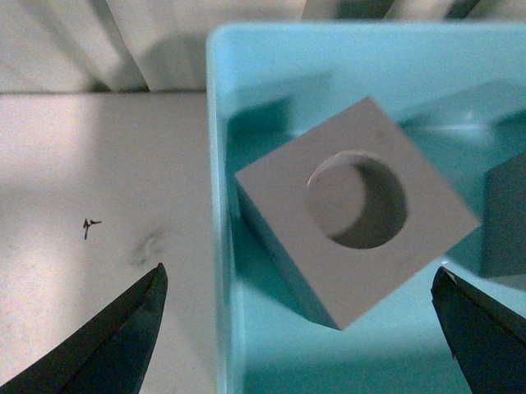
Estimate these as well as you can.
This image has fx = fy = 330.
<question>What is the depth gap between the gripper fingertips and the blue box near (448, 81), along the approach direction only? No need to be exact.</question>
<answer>Approximately 15 cm.</answer>
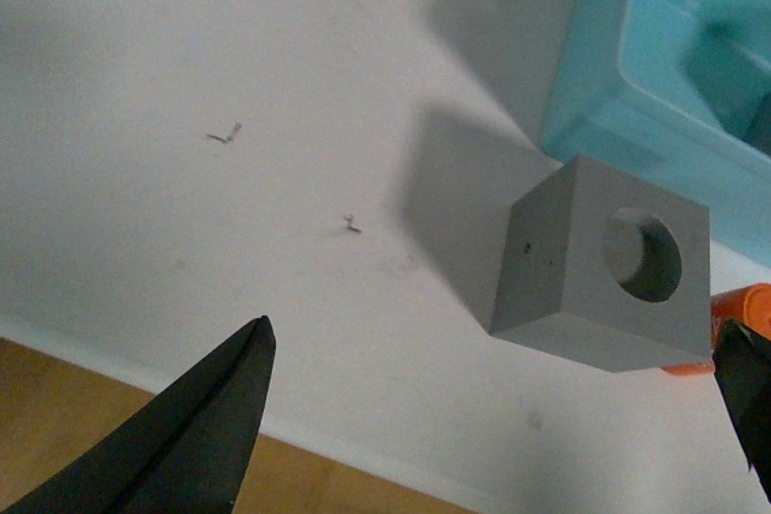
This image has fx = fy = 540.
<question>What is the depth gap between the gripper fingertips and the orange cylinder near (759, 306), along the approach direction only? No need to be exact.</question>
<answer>Approximately 15 cm.</answer>
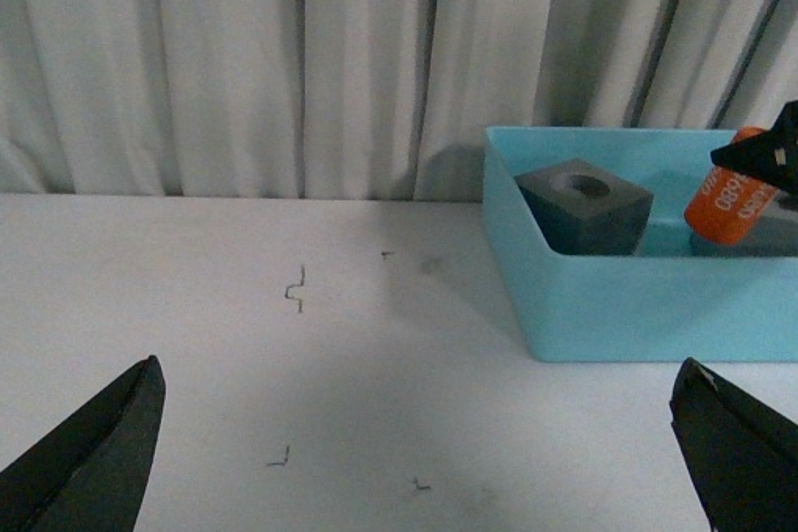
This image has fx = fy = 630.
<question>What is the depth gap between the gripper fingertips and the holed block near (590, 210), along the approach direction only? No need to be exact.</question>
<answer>Approximately 37 cm.</answer>
